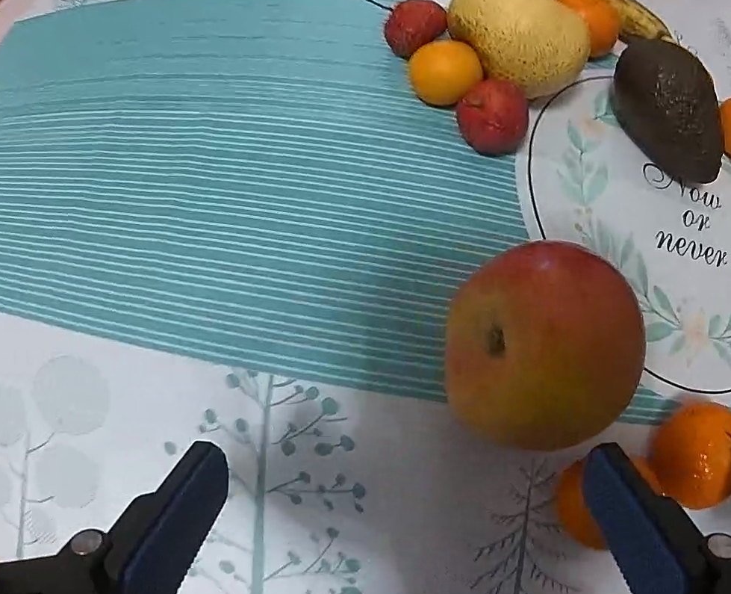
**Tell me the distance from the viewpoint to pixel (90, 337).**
17.2 centimeters

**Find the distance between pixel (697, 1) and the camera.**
28.0 centimeters

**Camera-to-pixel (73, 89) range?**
21.7 centimeters

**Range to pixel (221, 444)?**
16.0 centimeters

